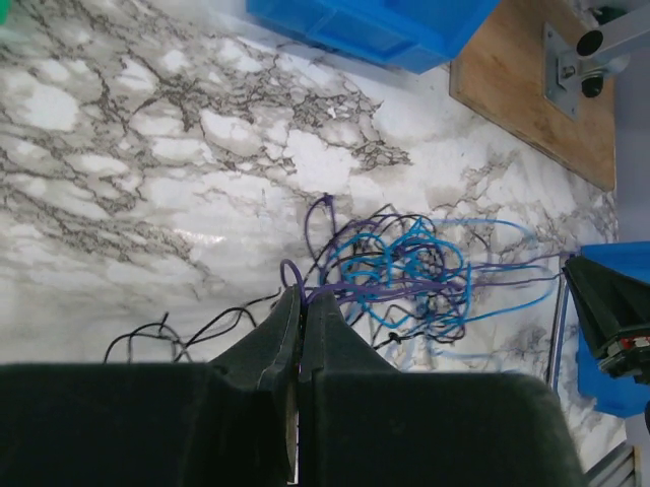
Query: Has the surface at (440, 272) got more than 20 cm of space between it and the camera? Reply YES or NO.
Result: YES
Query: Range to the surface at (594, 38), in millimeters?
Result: 445 mm or so.
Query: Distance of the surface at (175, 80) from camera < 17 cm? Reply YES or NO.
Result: NO
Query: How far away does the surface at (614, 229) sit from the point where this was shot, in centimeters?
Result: 67.3 cm, roughly.
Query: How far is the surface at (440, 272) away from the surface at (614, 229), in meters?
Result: They're about 0.508 m apart.
